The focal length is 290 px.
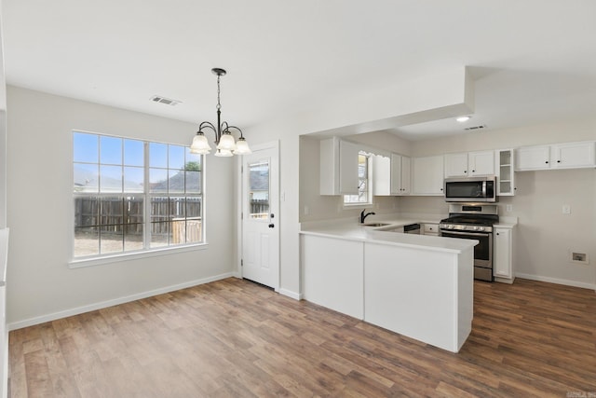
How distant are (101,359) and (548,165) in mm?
6057

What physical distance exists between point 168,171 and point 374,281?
3.18 metres

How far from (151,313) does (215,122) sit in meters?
2.75

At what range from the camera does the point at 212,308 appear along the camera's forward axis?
3.53 meters

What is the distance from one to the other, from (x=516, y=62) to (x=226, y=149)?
2530 mm

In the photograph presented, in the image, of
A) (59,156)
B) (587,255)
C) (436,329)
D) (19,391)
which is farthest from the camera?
(587,255)

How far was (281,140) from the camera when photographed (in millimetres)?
4102

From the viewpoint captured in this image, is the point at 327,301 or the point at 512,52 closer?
the point at 512,52

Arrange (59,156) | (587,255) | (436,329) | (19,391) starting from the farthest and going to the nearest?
(587,255) > (59,156) > (436,329) > (19,391)

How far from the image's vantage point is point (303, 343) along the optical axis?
2.72 meters

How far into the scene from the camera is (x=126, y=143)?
3.84 m

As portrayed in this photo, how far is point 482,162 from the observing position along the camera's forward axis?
4.96m

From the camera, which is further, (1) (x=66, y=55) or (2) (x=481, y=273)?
(2) (x=481, y=273)

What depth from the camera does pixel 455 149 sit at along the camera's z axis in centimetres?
538

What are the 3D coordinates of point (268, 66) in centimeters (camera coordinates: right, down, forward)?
(-26, -115, 255)

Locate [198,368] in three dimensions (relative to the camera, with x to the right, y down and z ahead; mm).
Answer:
(-794, 1357, 2350)

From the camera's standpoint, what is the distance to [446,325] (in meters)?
2.60

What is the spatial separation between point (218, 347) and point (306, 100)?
2711mm

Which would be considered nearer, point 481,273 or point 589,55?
point 589,55

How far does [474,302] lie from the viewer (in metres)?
3.72

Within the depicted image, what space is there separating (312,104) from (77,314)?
12.0 ft

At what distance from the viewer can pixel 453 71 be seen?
8.35 ft

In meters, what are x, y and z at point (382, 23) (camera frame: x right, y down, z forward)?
(0.56, -1.15, 1.93)
